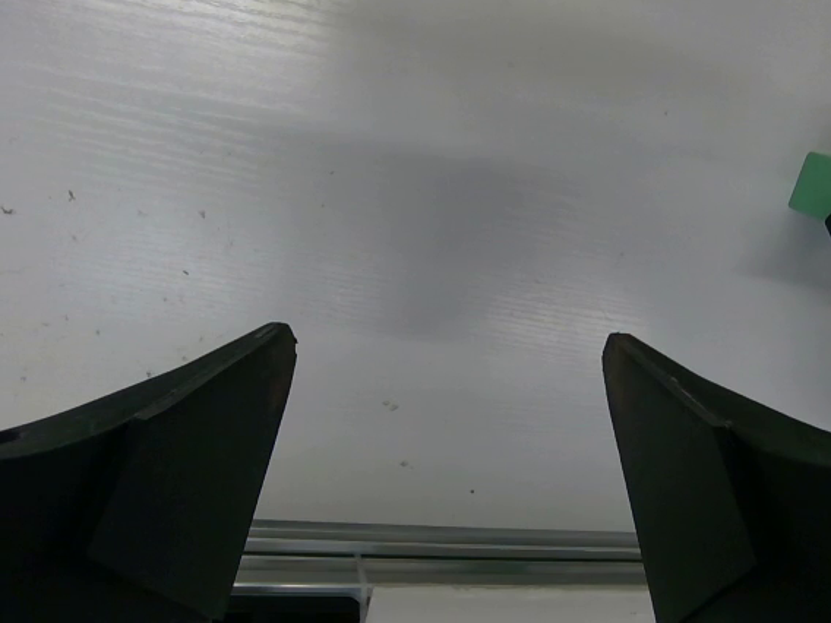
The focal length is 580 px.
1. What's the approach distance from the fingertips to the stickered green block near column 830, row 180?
0.130 m
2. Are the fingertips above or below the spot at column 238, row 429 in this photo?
above
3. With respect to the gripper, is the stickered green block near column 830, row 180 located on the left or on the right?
right
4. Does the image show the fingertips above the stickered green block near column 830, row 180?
no
